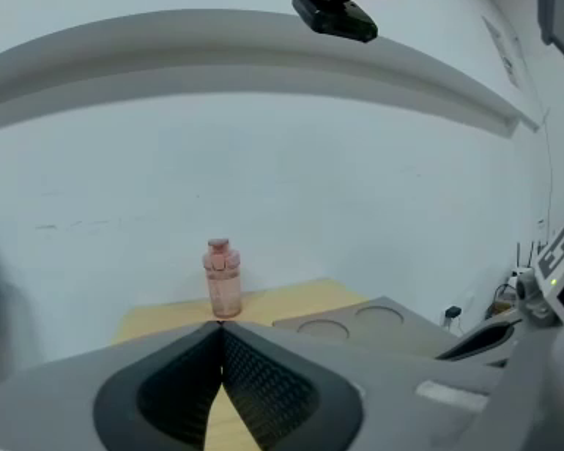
In camera coordinates, point (x=68, y=79) has a depth of 395 mm.
Between point (x=352, y=54) and point (x=68, y=223), the lens is nearest to point (x=68, y=223).
From the camera's viewpoint, the farther of point (x=114, y=122) and point (x=403, y=81) is point (x=403, y=81).
As far as I can tell, point (x=106, y=167) is 472 mm from the camera.
Point (x=65, y=290) lies at roughly 440 mm from the camera.
